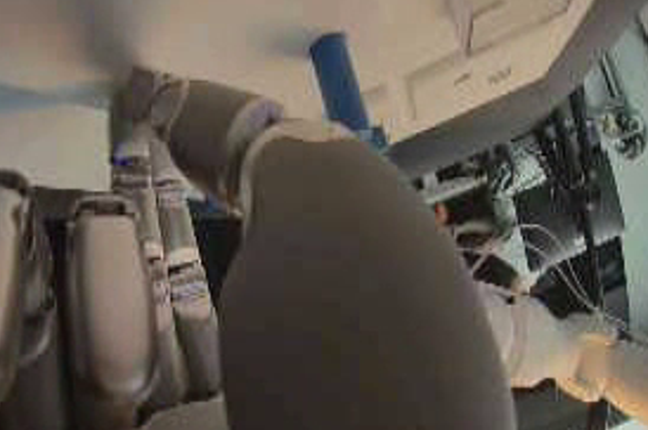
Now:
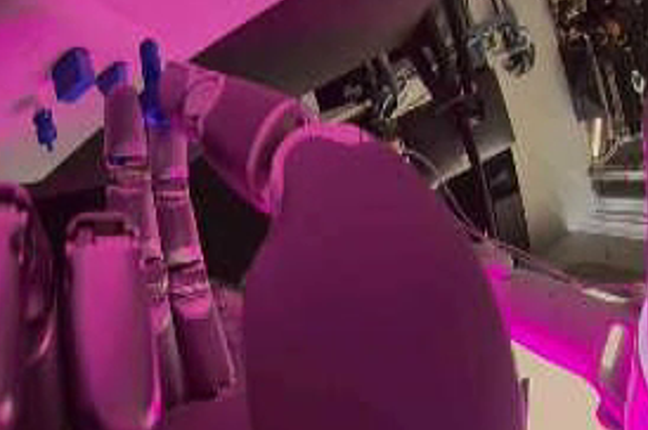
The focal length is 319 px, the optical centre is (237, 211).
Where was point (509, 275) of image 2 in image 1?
[612, 344]
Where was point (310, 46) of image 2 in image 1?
[473, 134]
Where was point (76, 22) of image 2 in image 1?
[390, 111]
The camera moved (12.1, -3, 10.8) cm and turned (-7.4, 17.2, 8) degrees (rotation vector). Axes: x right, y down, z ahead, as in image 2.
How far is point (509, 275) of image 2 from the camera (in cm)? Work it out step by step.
Same point in image 1: (612, 344)
Lens distortion: too large to triangulate
Estimated depth ≈ 37.3 cm
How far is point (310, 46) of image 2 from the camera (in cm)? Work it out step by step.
Same point in image 1: (473, 134)
Lens distortion: too large to triangulate
Estimated depth ≈ 37.3 cm
